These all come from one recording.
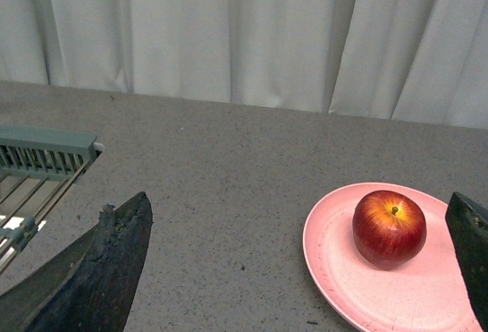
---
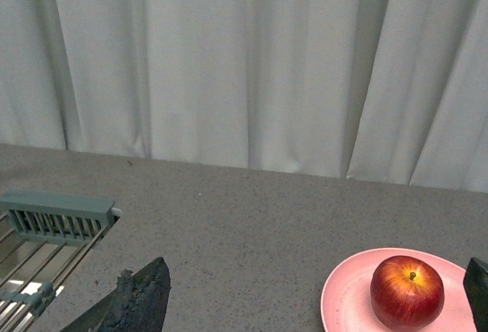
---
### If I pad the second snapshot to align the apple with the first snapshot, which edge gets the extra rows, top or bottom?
Bottom

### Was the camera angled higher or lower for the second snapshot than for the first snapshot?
Higher

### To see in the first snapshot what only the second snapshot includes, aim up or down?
Up

